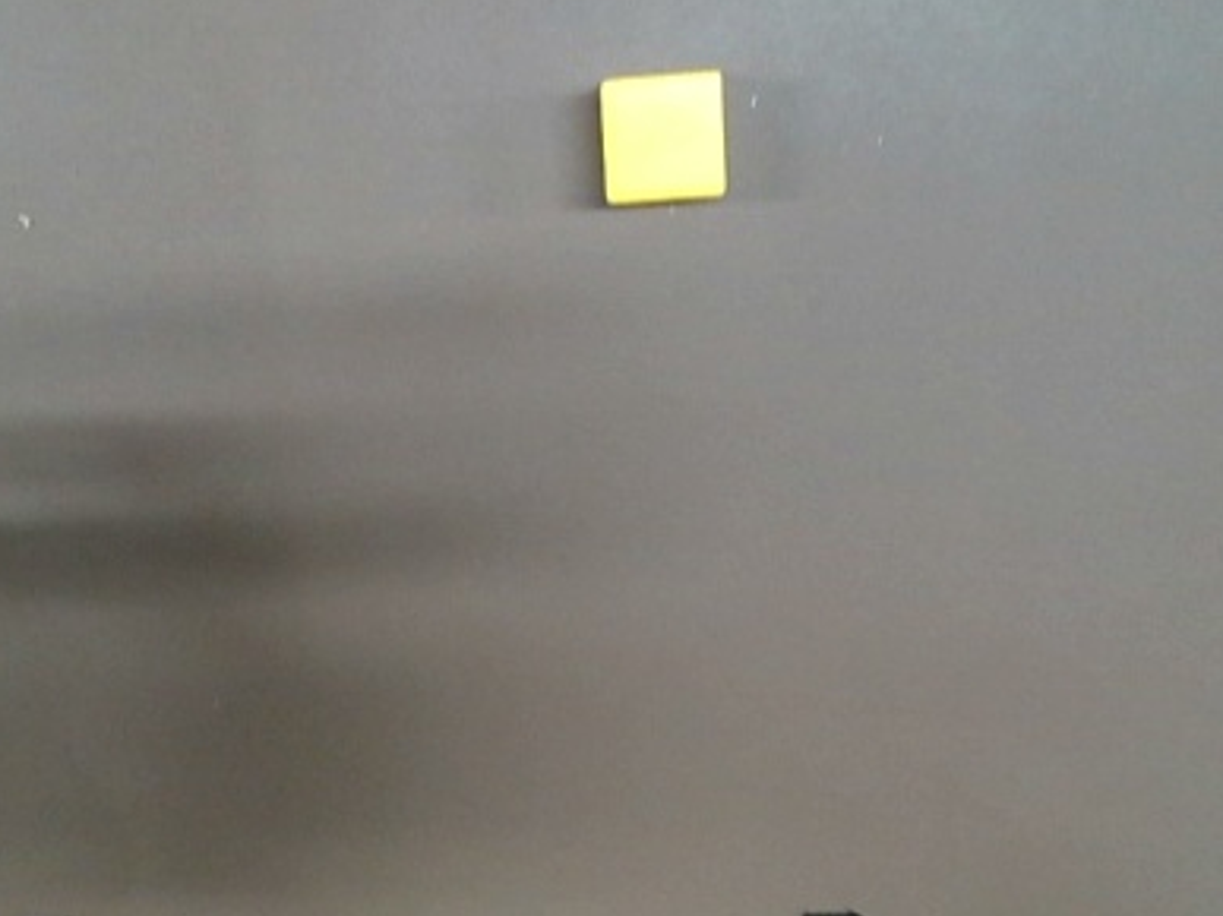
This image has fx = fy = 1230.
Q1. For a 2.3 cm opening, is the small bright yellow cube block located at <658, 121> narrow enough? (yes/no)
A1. no

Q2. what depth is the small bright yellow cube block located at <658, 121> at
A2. That's 51.6 cm.

